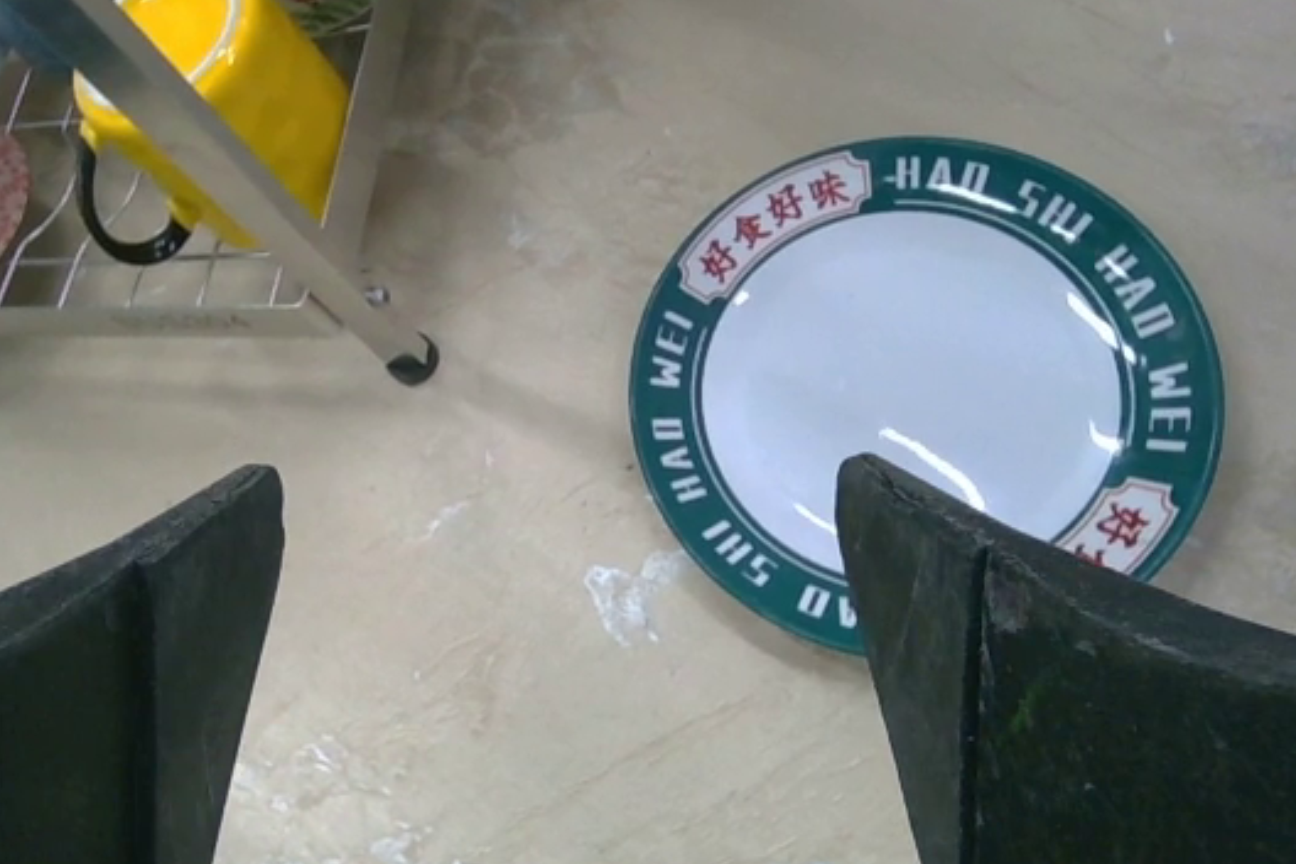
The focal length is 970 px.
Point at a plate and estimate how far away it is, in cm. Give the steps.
Position in the image: (941, 308)
Endpoints: (640, 454), (1201, 309)
Apparent span = √((1201 − 640)² + (454 − 309)²) = 579 px
Physical span ≈ 19.9 cm
Distance = focal length × physical span / apparent span = 970 × 19.9 / 579 = 33.3 cm
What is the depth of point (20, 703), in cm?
7.8
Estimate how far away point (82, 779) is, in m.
0.088
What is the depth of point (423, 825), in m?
0.355
